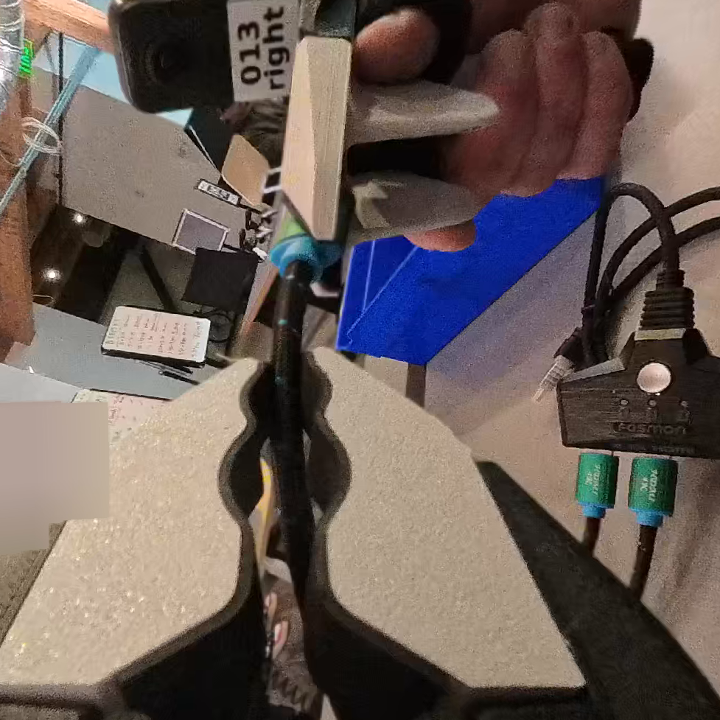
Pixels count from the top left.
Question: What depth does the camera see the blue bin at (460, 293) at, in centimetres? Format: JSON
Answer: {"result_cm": 56.6}

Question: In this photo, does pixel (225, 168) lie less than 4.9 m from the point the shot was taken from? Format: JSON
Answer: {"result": true}

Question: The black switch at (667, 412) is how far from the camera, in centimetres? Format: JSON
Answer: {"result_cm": 30.1}

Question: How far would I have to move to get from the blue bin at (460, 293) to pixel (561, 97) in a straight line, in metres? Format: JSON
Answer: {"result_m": 0.355}

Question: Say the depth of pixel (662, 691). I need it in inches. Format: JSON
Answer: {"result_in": 2.5}

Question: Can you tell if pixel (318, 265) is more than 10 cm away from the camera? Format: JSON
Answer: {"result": true}

